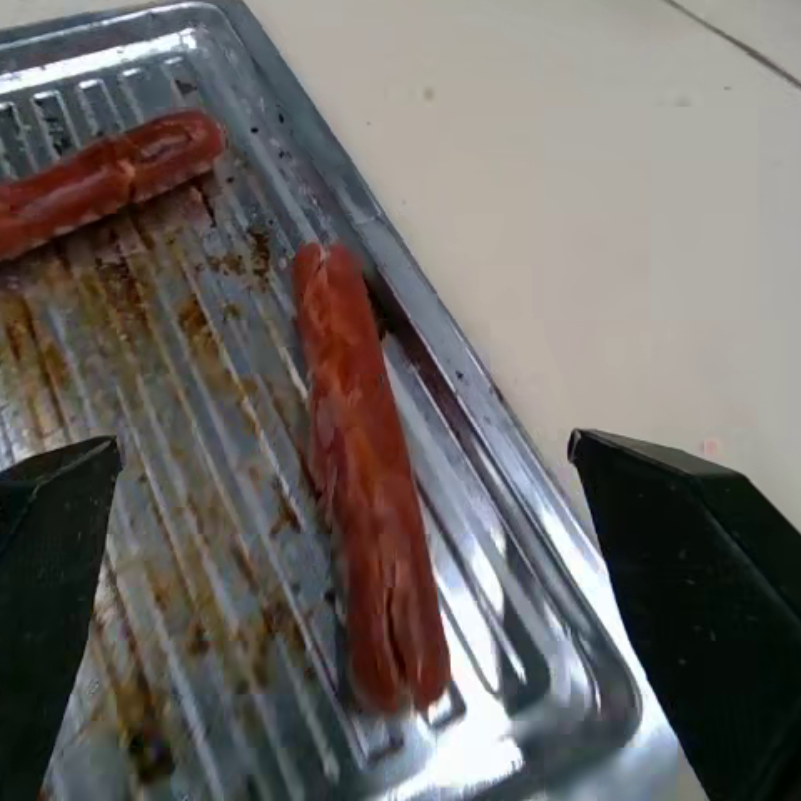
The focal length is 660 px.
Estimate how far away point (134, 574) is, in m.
0.14
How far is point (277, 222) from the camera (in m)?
0.19
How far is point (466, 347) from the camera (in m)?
0.17
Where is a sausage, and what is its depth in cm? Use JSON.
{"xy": [357, 459], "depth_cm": 14.3}
